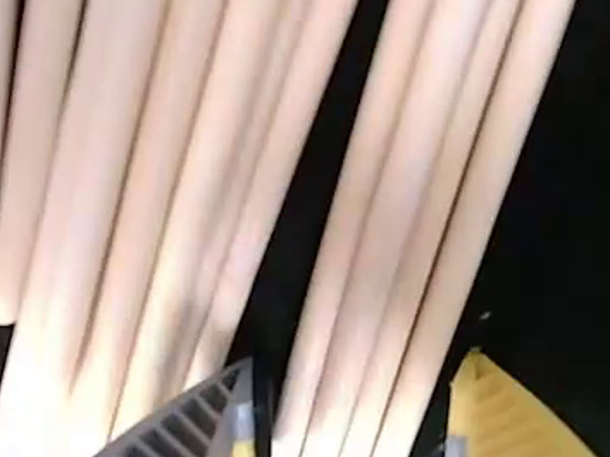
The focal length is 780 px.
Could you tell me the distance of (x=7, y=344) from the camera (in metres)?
0.112

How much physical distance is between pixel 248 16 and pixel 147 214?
28mm

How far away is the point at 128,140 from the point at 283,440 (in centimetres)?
5.4

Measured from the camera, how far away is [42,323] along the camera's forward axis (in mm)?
107

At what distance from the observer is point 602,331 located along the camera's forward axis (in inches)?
4.56

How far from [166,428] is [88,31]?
0.052 m

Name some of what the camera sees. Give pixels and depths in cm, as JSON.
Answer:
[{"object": "loose wooden chopsticks", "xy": [286, 114], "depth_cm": 9.8}]

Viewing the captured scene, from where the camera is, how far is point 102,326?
108 mm

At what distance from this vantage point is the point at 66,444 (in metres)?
0.117

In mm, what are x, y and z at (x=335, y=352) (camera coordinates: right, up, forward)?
(4, -18, 114)

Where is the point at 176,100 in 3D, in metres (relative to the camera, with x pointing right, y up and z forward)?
(-0.015, 0.015, 0.095)

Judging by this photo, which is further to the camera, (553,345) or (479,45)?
(553,345)

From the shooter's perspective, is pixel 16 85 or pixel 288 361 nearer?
pixel 16 85

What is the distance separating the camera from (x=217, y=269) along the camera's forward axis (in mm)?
107

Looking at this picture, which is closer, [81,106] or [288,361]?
[81,106]

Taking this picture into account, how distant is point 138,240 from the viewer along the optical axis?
0.103 meters

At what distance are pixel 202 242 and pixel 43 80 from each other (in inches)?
1.09

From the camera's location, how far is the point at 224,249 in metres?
0.106
